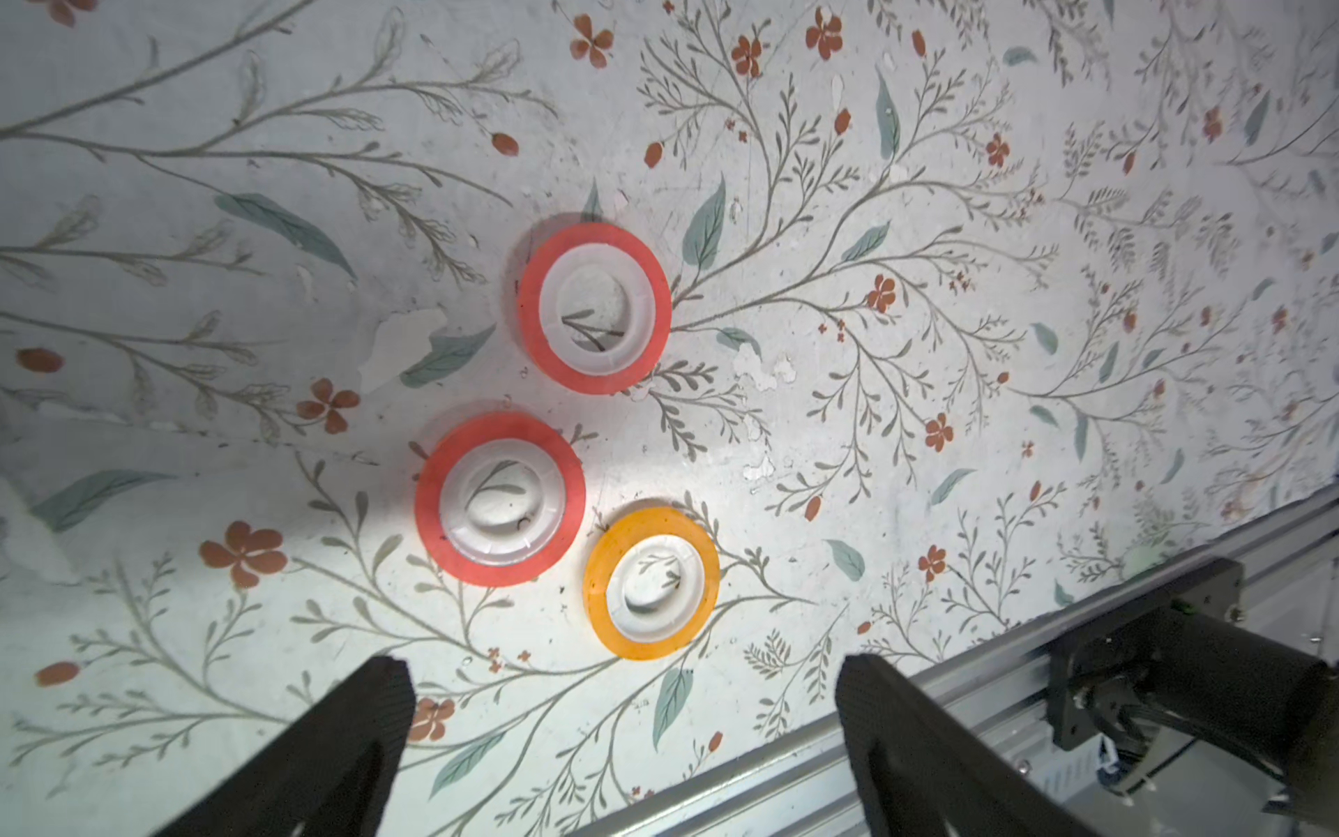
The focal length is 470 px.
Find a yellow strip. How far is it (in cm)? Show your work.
Position in the image: (644, 524)
Edge pixels: (601, 640), (700, 527)
Size in the image = √((700 − 601)² + (640 − 527)²) = 150 px
Actual size ≈ 5.3 cm
Depth = focal length × actual size ÷ size in the image = 470 × 5.3 ÷ 150 = 16.6 cm
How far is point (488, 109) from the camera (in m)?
0.140
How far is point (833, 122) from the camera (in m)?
0.180
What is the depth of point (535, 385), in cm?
15.6
